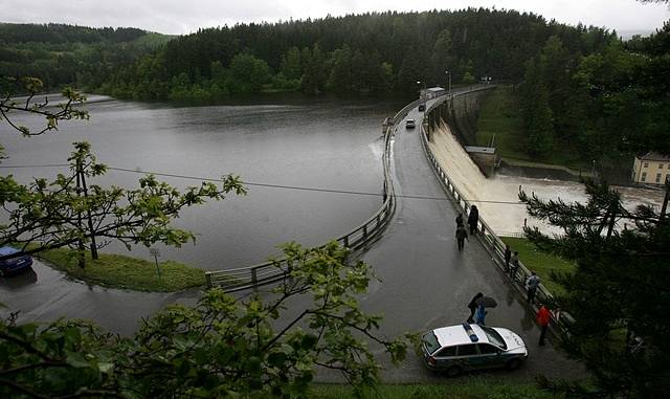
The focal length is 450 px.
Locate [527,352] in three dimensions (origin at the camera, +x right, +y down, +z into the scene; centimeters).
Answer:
(519, 413, 1217)

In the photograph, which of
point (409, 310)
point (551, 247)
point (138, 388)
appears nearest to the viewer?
point (138, 388)

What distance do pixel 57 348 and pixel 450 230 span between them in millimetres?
20560

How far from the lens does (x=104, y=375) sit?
8.53ft

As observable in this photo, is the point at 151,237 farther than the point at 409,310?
No

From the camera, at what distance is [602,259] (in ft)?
23.1

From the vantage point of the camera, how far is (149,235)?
17.4 ft

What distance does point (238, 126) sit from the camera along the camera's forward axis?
67312 mm

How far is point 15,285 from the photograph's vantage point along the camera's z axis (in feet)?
59.8

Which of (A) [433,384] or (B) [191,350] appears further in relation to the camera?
(A) [433,384]

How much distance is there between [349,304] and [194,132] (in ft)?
209

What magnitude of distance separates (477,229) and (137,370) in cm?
1964

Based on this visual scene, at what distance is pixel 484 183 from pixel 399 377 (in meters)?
45.0

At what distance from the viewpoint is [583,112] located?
2886 inches

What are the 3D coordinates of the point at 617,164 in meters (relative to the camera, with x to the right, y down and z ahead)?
(40.21, -4.92, 64.25)

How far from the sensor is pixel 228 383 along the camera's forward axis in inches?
119

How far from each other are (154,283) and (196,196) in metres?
13.1

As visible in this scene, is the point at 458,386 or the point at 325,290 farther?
the point at 458,386

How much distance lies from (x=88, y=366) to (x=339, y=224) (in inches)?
1148

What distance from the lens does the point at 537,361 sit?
482 inches

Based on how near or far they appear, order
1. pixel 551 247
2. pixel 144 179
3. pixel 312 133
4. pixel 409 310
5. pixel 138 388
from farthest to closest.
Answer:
pixel 312 133 > pixel 409 310 > pixel 551 247 > pixel 144 179 > pixel 138 388

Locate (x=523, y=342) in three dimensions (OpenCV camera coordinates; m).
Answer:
(5.27, 4.00, 12.56)

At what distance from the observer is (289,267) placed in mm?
4527
